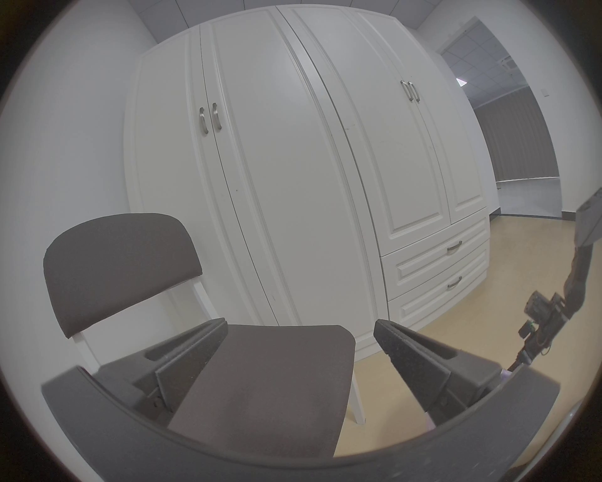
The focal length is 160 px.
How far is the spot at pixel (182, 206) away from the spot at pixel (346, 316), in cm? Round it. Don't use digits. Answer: Sixty-six centimetres
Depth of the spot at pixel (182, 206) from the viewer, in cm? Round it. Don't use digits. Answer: Forty-four centimetres
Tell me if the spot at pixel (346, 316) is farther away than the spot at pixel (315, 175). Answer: Yes
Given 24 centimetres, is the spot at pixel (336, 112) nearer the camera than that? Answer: No
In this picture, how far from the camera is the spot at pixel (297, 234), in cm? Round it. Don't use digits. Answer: Forty-eight centimetres
